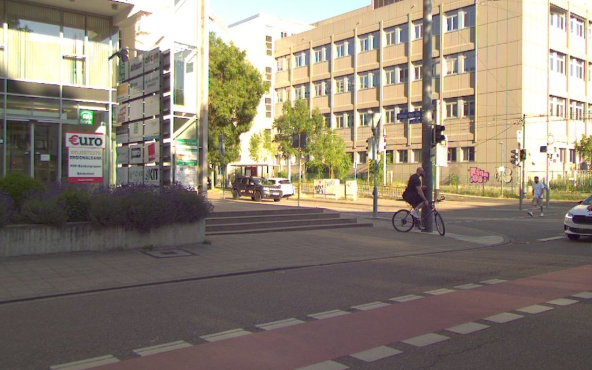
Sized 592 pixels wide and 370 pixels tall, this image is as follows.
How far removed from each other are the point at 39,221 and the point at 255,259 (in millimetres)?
4057

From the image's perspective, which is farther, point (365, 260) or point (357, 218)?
point (357, 218)

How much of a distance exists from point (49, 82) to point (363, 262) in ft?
47.2

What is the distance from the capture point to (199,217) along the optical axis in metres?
12.0

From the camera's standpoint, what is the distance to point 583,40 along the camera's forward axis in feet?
203

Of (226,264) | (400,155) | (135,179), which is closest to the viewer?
(226,264)

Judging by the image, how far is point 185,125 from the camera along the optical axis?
27036 mm

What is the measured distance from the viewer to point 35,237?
32.8 ft

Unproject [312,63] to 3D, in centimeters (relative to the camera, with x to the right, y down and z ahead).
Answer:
(226, -1648, 7706)

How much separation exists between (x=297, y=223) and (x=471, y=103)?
5328 cm

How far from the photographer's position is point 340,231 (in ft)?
50.6

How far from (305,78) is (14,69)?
6134 centimetres

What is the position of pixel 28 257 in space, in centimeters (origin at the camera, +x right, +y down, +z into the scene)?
(-478, 124, 974)

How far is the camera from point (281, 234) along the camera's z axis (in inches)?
560

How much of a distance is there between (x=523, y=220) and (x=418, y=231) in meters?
7.47

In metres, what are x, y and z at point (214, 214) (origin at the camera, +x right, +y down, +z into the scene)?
(-2.23, 0.78, 14.96)

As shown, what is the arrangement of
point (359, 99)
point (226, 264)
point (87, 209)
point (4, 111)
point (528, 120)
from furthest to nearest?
point (359, 99), point (528, 120), point (4, 111), point (87, 209), point (226, 264)

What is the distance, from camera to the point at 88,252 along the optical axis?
34.5 feet

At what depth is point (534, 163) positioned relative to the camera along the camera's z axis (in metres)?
54.5

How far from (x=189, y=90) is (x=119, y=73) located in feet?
44.2

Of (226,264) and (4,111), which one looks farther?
(4,111)

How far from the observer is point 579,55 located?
202ft

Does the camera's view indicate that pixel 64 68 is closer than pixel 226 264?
No
